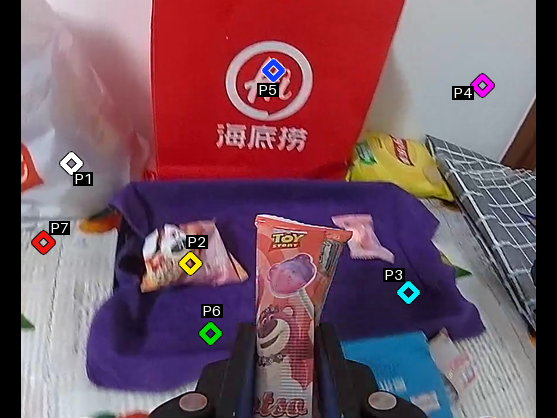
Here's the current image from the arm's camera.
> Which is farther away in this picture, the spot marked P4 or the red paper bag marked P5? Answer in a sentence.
Of the spot marked P4 and the red paper bag marked P5, the more distant from the viewpoint is the spot marked P4.
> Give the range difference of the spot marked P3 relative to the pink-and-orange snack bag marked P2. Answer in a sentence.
The distance from the camera to the spot marked P3 exceeds that to the pink-and-orange snack bag marked P2 by 5.9 cm.
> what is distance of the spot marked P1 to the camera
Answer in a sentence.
The camera's distance to the spot marked P1 comes out to 30.1 cm.
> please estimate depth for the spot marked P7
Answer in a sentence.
The z-distance from the camera to the spot marked P7 is 33.3 cm.
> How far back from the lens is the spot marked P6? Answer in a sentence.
The spot marked P6 appears at a camera distance of 29.4 cm.
